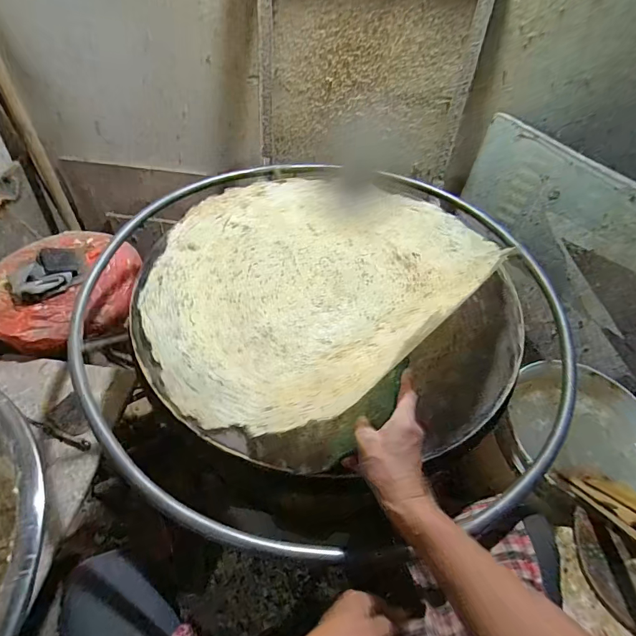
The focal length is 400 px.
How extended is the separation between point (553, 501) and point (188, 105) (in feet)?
3.799

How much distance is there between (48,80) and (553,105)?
4.066ft

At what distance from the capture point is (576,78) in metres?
0.867

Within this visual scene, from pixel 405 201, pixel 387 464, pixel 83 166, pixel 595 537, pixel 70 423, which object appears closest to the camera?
pixel 387 464

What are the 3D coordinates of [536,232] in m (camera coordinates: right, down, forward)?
(0.514, -0.200, 0.942)

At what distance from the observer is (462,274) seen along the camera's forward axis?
0.678 meters

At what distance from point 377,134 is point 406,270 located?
1.569 ft

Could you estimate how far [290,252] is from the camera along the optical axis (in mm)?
731

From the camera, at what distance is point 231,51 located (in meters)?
0.909

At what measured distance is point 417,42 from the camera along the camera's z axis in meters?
0.854

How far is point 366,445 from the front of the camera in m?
0.425

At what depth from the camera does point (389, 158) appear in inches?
41.41

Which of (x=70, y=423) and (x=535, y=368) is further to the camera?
(x=535, y=368)

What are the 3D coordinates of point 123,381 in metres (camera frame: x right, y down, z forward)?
(-0.392, 0.129, 0.805)

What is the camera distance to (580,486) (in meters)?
0.667

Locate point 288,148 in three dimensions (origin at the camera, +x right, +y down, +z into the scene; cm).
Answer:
(-7.8, -44.9, 106.1)

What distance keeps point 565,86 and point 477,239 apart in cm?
45.8

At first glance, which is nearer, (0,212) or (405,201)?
(405,201)

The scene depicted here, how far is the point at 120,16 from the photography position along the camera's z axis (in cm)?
91.6

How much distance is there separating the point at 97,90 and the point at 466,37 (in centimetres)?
89.9

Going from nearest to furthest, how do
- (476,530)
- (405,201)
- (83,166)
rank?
1. (476,530)
2. (405,201)
3. (83,166)

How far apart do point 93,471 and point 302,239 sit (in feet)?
1.793
